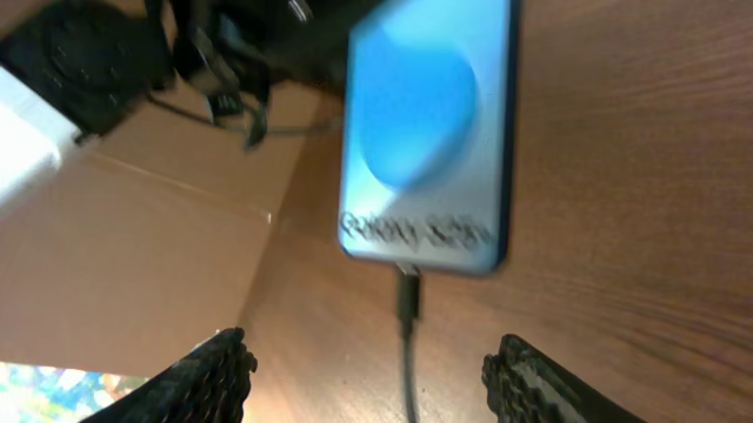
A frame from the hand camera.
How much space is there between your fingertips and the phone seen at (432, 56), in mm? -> roughly 96mm
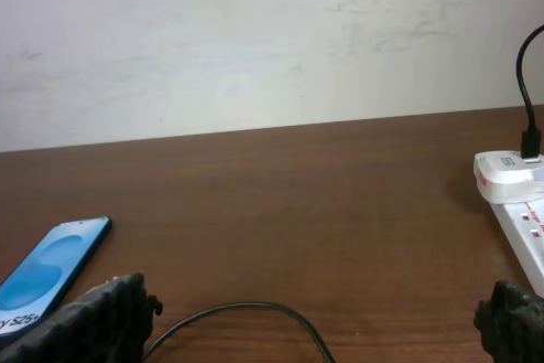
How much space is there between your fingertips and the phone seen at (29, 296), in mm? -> roughly 380mm
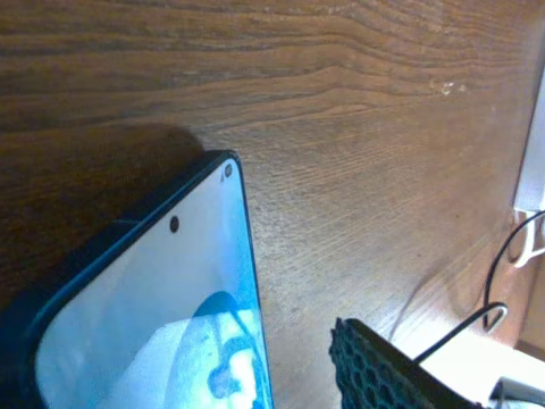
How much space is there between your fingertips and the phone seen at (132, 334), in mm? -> roughly 27mm
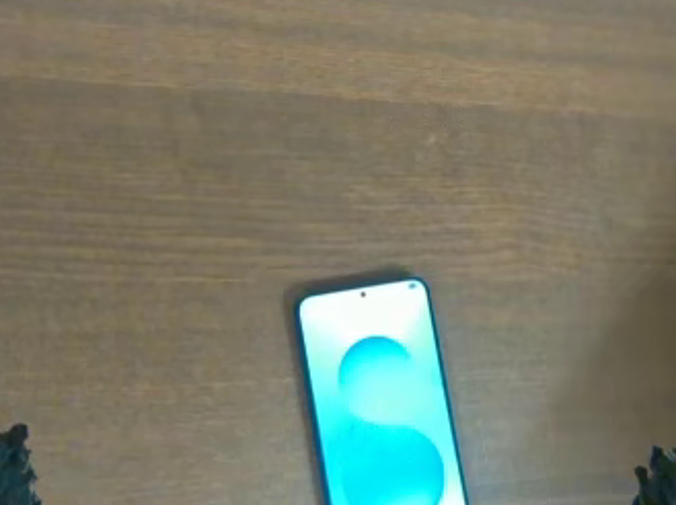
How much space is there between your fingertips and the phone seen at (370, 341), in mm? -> roughly 262mm
